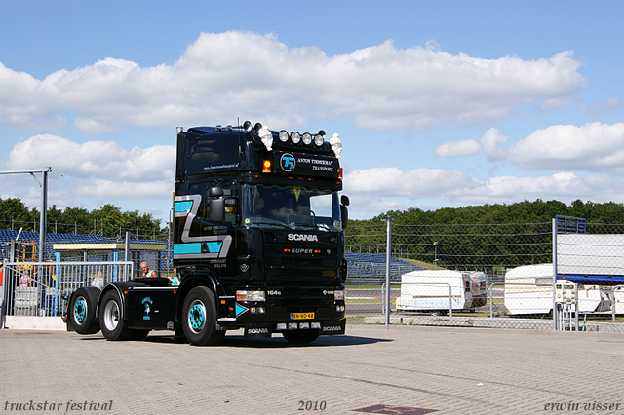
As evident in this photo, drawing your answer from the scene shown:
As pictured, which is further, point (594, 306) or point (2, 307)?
point (594, 306)

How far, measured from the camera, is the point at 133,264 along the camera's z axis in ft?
58.0

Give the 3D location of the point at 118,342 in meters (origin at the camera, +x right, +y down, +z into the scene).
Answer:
(-3.96, 2.76, 14.79)

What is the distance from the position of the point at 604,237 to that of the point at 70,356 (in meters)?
18.1

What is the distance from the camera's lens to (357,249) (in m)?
19.6

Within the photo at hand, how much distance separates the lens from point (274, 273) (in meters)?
12.8

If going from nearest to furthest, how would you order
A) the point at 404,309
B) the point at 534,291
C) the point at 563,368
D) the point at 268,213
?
the point at 563,368
the point at 268,213
the point at 534,291
the point at 404,309

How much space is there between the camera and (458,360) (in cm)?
1089

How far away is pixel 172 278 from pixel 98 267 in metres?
4.42

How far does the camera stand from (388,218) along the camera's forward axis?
65.7ft

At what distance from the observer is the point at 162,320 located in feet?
45.5

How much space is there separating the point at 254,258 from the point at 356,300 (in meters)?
25.2

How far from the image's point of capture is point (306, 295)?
13273 mm

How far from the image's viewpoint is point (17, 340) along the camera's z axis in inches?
597

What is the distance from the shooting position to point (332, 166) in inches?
549

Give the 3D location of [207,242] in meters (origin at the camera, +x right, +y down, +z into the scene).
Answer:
(-1.91, 0.63, 13.20)

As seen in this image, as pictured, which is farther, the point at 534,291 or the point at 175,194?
the point at 534,291

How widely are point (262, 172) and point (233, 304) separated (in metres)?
2.39

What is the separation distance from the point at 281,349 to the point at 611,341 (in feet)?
23.4

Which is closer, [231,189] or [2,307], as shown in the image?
[231,189]

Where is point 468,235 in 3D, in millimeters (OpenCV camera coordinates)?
(4190, 744, 19359)

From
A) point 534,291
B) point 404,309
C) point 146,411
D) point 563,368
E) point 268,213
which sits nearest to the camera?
point 146,411

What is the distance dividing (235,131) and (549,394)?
7867 mm
